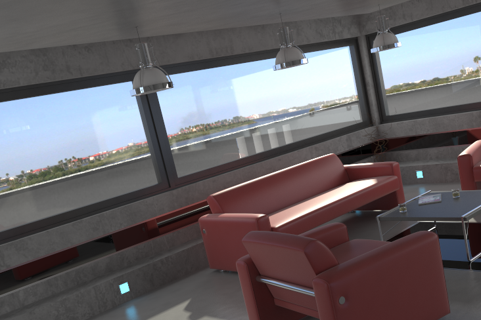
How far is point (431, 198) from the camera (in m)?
6.122
